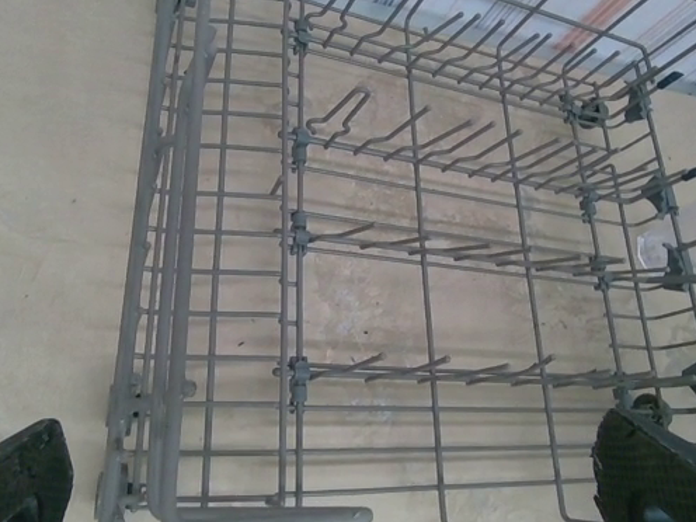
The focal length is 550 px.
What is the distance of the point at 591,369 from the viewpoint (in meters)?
0.54

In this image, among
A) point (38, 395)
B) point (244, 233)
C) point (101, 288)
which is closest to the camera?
point (38, 395)

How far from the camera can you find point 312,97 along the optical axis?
19.86 inches

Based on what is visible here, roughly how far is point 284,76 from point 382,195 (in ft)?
0.44

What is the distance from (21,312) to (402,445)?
29.1 centimetres

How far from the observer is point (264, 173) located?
0.46 m

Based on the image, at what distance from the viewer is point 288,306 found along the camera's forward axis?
1.404 feet

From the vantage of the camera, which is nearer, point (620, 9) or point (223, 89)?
point (223, 89)

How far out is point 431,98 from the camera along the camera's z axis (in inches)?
22.29

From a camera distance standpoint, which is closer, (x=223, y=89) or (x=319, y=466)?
(x=319, y=466)

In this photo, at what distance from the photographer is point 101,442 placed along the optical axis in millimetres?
345

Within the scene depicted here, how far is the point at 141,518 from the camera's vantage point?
341mm

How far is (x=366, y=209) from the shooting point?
1.597 feet

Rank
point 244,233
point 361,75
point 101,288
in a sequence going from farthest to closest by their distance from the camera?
point 361,75
point 244,233
point 101,288

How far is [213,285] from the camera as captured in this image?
0.40 meters

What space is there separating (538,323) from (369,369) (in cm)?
18.7

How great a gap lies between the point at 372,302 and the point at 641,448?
1.239 feet

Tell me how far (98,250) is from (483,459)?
13.53 inches

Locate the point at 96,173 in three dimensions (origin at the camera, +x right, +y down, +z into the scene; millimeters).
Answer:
(-189, -66, 399)

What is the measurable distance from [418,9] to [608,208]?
0.31m

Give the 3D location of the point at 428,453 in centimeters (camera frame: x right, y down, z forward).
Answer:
(6.4, 15.3, 43.8)

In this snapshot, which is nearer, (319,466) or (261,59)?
(319,466)

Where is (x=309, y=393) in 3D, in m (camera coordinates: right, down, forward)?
(-0.029, 0.099, 0.411)
